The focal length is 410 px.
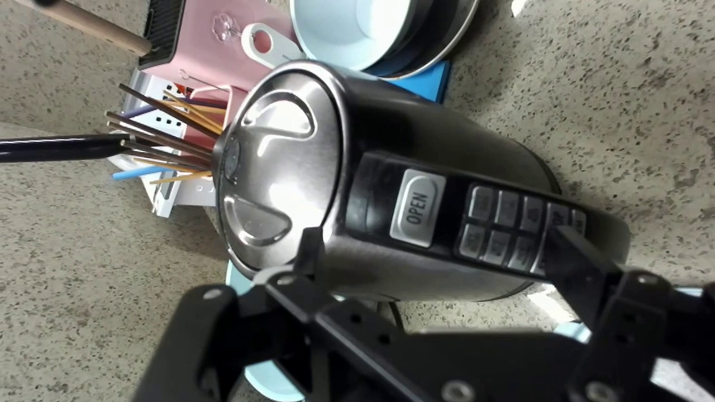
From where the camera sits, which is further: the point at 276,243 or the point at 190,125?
the point at 190,125

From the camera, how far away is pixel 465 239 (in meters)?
0.161

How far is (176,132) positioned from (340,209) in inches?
14.02

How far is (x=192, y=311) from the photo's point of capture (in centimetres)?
10.0

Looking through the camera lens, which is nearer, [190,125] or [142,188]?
[190,125]

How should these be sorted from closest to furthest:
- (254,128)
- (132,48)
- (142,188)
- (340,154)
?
(340,154) < (254,128) < (132,48) < (142,188)

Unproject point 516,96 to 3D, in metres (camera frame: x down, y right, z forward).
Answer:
(-0.099, 0.147, 0.385)

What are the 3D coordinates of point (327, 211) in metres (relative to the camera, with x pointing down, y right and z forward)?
(0.004, -0.014, 0.170)

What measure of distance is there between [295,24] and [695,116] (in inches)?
14.35

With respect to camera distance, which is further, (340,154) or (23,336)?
(23,336)

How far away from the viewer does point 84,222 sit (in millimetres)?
569

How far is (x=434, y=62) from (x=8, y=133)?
27.18 inches

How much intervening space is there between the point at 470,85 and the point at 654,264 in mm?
229

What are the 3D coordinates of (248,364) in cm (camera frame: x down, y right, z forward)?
(4.6, -3.1, 11.5)

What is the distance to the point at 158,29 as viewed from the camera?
395 millimetres

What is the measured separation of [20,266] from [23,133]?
345 mm

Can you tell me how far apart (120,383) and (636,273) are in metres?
0.451

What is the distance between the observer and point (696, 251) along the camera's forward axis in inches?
11.04

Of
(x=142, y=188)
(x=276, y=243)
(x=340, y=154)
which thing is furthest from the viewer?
(x=142, y=188)

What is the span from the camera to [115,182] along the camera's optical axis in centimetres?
68.7

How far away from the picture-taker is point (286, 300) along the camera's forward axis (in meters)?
0.106

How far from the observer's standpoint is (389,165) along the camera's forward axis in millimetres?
165

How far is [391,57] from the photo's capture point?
0.401 m
